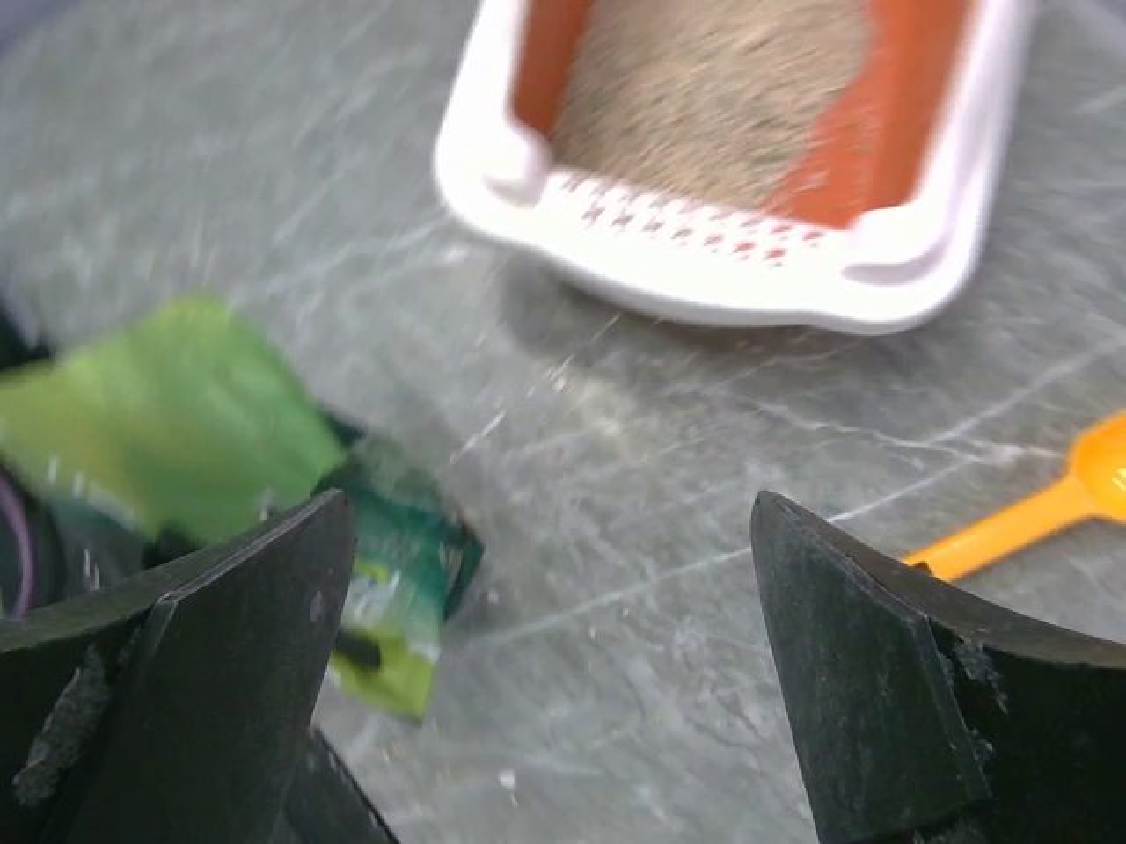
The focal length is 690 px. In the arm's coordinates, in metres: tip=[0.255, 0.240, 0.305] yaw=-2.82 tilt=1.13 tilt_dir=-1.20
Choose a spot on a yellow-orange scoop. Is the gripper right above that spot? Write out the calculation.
Yellow-orange scoop: at (1093, 487)
Going straight down, the gripper lands at: (621, 562)
Gap right in the picture ≈ 0.262 m
Gap up in the picture ≈ 0.037 m
Picture right, in the arm's axes = (cos(yaw), sin(yaw)) = (cos(-2.82), sin(-2.82)) = (-0.949, -0.316)
Picture up, in the arm's axes = (-sin(yaw), cos(yaw)) = (0.316, -0.949)
Move = gap right × picture right + gap up × picture up = 0.262 × (-0.949, -0.316) + 0.037 × (0.316, -0.949) = (-0.237, -0.118) m
New position = tip + move = (0.255, 0.240) + (-0.237, -0.118) = (0.018, 0.122) m
Distance to move = √((-0.237)² + (-0.118)²) = 0.265 m
Lined up (within 0.02 m)? 0.265 ≥ 0.02, so no
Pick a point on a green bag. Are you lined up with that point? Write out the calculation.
Green bag: at (173, 426)
Going straight down, the gripper lands at: (621, 562)
Gap right in the picture ≈ -0.176 m
Gap up in the picture ≈ 0.048 m
Picture right, in the arm's axes = (cos(yaw), sin(yaw)) = (cos(-2.82), sin(-2.82)) = (-0.949, -0.316)
Picture up, in the arm's axes = (-sin(yaw), cos(yaw)) = (0.316, -0.949)
Move = gap right × picture right + gap up × picture up = -0.176 × (-0.949, -0.316) + 0.048 × (0.316, -0.949) = (0.182, 0.010) m
New position = tip + move = (0.255, 0.240) + (0.182, 0.010) = (0.437, 0.250) m
Distance to move = √(0.182² + 0.010²) = 0.182 m
Lined up (within 0.02 m)? 0.182 ≥ 0.02, so no
